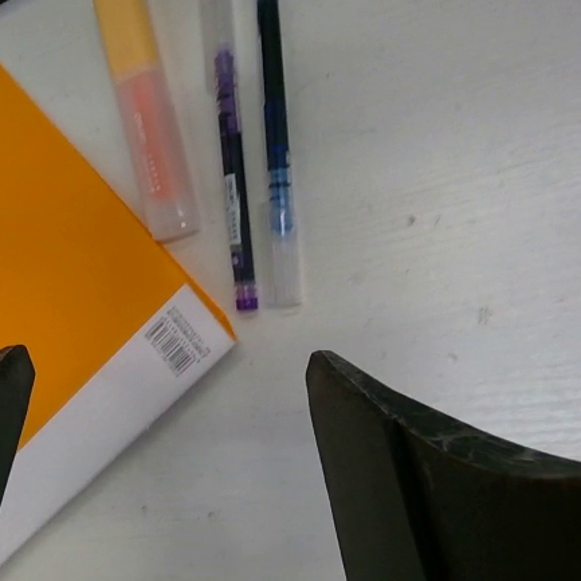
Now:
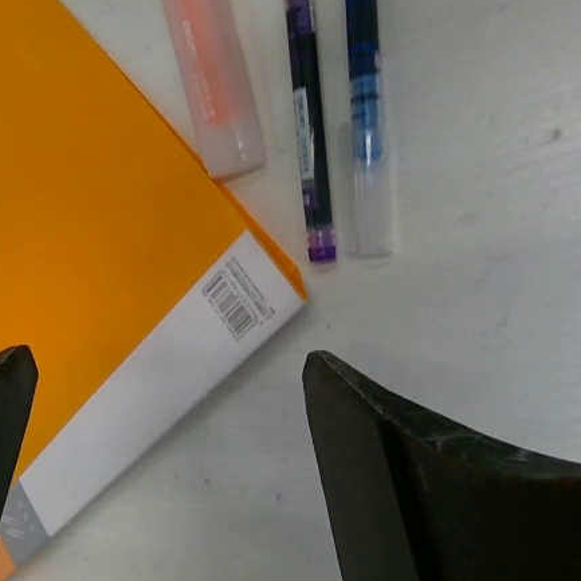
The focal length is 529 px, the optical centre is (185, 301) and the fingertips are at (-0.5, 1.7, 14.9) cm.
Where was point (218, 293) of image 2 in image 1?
[160, 336]
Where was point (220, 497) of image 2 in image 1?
[156, 523]
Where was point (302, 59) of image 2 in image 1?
[232, 152]
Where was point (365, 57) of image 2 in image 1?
[279, 155]
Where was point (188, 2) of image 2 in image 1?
[140, 99]
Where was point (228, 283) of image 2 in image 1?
[169, 328]
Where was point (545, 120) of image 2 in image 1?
[404, 210]
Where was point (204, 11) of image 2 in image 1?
[154, 108]
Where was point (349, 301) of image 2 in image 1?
[269, 342]
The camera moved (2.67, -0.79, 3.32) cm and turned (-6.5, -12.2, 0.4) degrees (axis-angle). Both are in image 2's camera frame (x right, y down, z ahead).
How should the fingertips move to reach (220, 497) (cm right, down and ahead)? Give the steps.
Same point in image 1: (156, 523)
Lens distortion: small
Corrected for the turn = (156, 523) rotated by (6.5, 12.2, -0.4) degrees = (270, 457)
Shift in x = 270 - 220 = 50 px
Pixels from centre = 270 - 185 = 85 px
Depth = (focal length · move right - pixels from centre · move ahead) / shift = (529 · 2.67 - 85 · 3.32) / 50 = (1412.43 - 282.2) / 50 = 1130.23 / 50 = 22.6 cm
Right of the camera = (x - centre x) · depth / focal length = (220 - 185) · 22.6 / 529 = 1.5 cm
Down from the camera = (y - centre y) · depth / focal length = (497 - 301) · 22.6 / 529 = 8.4 cm
From the fingertips = (right, down, depth) - fingertips = (1.5, 8.4, 22.6) - (-0.5, 1.7, 14.9) = (2.0, 6.7, 7.7) cm
Is that point where the fingertips would close? no
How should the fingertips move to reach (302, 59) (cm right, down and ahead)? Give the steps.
Same point in image 1: (232, 152)
Lens distortion: small
Corrected for the turn = (232, 152) rotated by (6.5, 12.2, -0.4) degrees = (353, 76)
Shift in x = 353 - 302 = 51 px
Pixels from centre = 353 - 185 = 168 px
Depth = (focal length · move right - pixels from centre · move ahead) / shift = (529 · 2.67 - 168 · 3.32) / 51 = (1412.43 - 557.76) / 51 = 854.67 / 51 = 16.8 cm
Right of the camera = (x - centre x) · depth / focal length = (302 - 185) · 16.8 / 529 = 3.7 cm
Down from the camera = (y - centre y) · depth / focal length = (59 - 301) · 16.8 / 529 = -7.7 cm
From the fingertips = (right, down, depth) - fingertips = (3.7, -7.7, 16.8) - (-0.5, 1.7, 14.9) = (4.2, -9.4, 1.9) cm
Is that point where the fingertips would close? no
